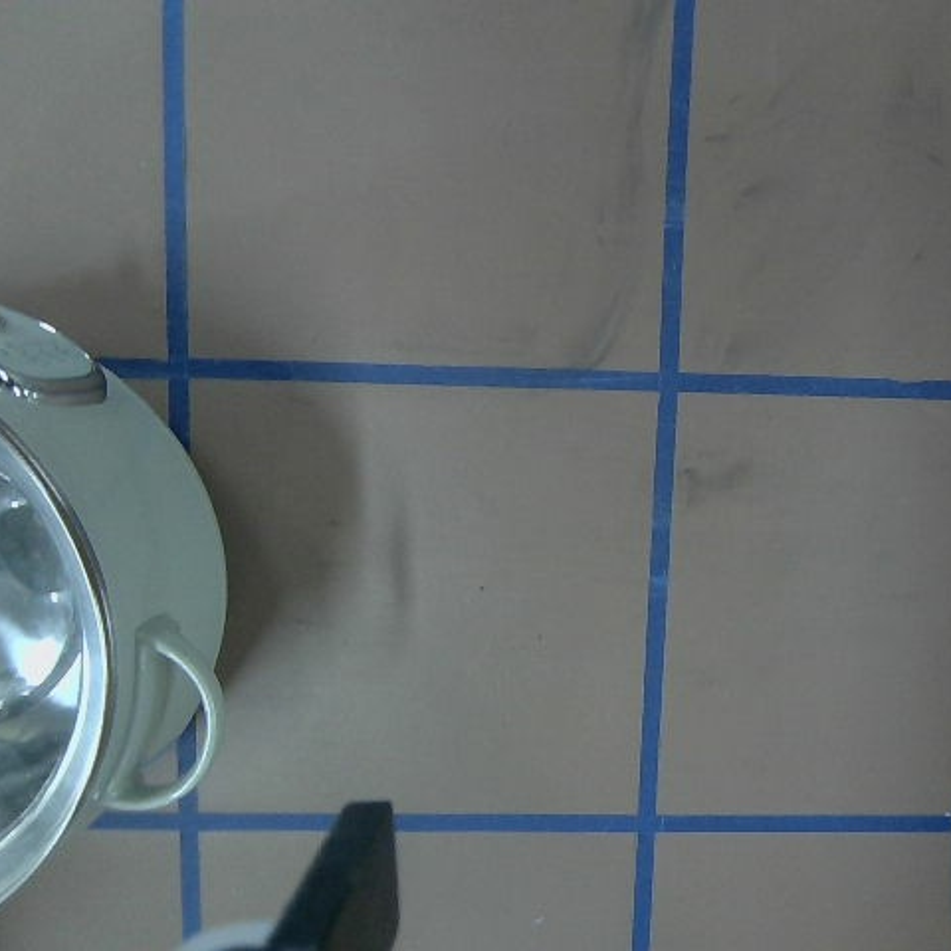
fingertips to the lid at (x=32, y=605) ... 0.386 m.
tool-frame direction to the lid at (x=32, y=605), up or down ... Down.
